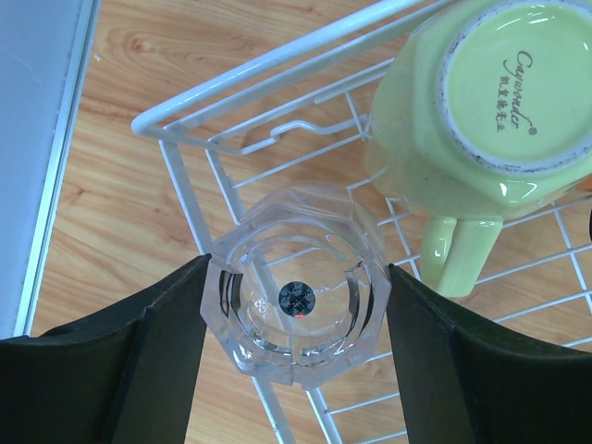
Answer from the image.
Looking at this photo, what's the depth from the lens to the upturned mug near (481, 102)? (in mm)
~98 mm.
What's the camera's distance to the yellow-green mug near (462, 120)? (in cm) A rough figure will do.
~10 cm.
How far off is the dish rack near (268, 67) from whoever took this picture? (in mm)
~119 mm.
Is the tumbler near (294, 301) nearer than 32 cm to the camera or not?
Yes.
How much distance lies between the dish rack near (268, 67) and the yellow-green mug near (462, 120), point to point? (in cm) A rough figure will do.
~6 cm.
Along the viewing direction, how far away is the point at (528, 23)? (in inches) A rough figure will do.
~4 in.
